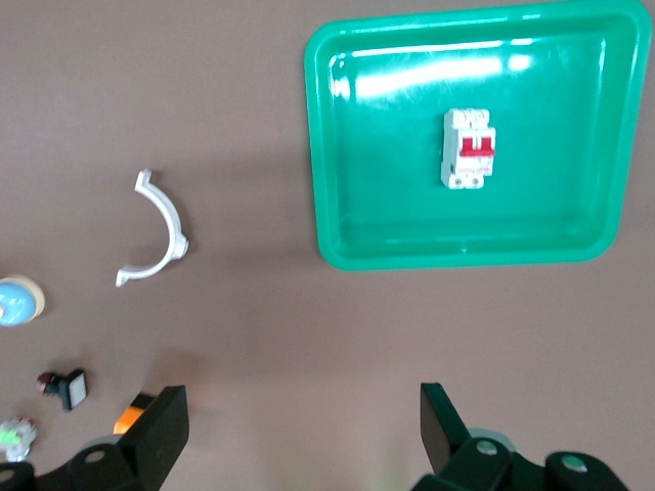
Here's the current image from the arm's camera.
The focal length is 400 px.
* **sensor-to-green tray at [378, 165] distance:** 452 mm.
* **the spot at pixel [605, 159] depth from viewpoint:** 419 mm.
* **distance between the breaker at [468, 150] and the green tray at [378, 165]:** 108 mm.
